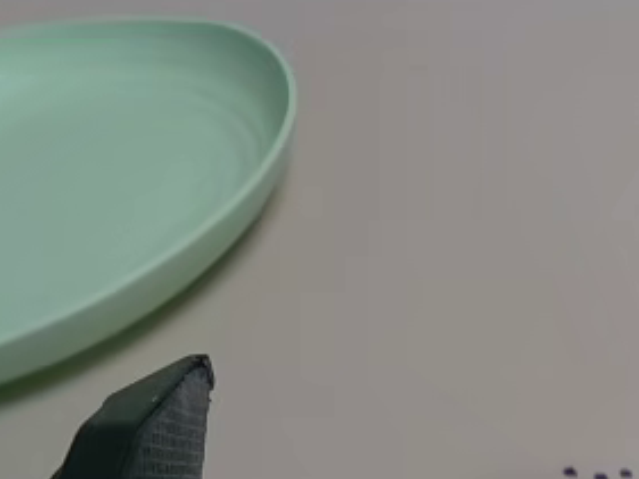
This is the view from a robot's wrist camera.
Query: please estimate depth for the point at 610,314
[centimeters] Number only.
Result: 19.9
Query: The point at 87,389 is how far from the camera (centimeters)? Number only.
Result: 20.7
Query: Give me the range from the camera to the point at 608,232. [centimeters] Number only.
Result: 22.3
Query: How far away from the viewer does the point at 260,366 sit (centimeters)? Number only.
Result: 20.3
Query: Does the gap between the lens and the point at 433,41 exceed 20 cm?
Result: yes
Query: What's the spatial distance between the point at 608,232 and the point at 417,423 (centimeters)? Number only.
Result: 7.8
